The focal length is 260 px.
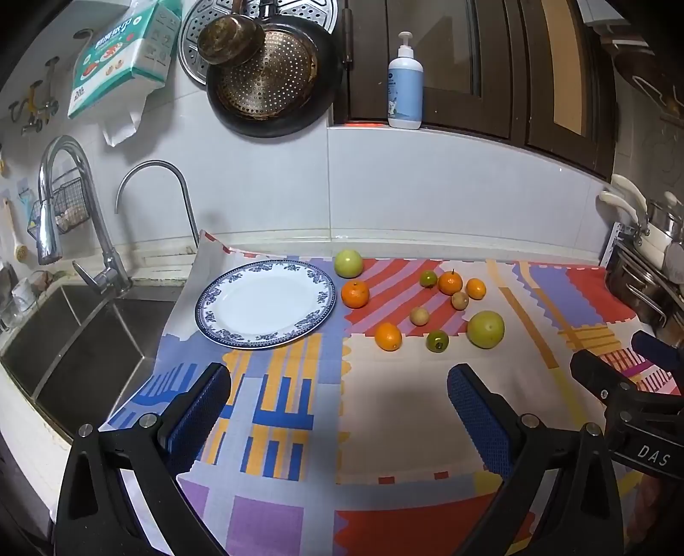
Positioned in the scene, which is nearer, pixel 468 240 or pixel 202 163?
pixel 202 163

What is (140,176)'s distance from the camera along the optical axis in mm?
405

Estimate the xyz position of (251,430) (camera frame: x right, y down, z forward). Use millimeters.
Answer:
(-86, 138, 222)

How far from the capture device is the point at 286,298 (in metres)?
0.40

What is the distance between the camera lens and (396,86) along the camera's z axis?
0.32m

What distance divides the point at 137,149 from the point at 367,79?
0.48 m

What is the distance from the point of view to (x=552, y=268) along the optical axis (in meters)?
0.44

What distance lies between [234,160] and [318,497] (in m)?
0.49

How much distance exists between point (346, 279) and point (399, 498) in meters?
0.34

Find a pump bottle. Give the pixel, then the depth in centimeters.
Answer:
[405,81], 31.3 centimeters

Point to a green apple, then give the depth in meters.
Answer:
[349,263], 0.427 meters

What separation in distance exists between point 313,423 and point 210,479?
11.9 cm

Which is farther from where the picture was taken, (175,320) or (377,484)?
(175,320)

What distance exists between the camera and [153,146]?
36.9 cm

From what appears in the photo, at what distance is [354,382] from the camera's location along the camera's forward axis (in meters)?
0.27

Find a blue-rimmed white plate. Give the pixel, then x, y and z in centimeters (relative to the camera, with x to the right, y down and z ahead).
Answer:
[265, 303], at (-11.1, 1.9, 38.8)

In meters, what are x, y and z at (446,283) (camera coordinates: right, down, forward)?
(0.169, -0.011, 0.389)

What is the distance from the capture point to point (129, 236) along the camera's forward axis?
490 millimetres

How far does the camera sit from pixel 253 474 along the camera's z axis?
0.18 m

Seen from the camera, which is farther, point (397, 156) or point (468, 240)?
point (468, 240)

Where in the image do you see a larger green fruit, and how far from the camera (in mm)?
(485, 328), 286 mm

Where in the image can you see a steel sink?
[73,338]
